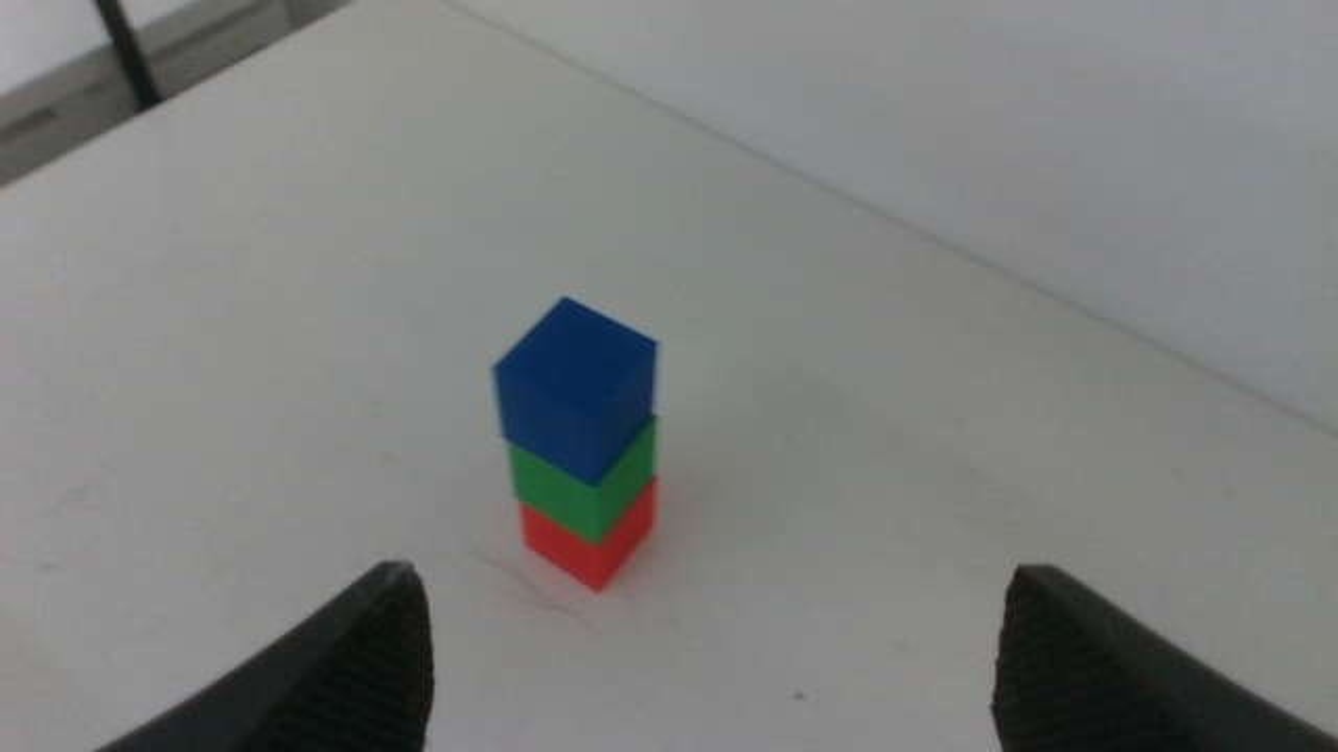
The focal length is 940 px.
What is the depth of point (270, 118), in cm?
71.8
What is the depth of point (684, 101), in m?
0.740
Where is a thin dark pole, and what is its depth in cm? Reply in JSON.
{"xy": [141, 92], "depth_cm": 78.7}
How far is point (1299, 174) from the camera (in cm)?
50.5
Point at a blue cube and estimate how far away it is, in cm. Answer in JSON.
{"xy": [573, 374], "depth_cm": 38.8}
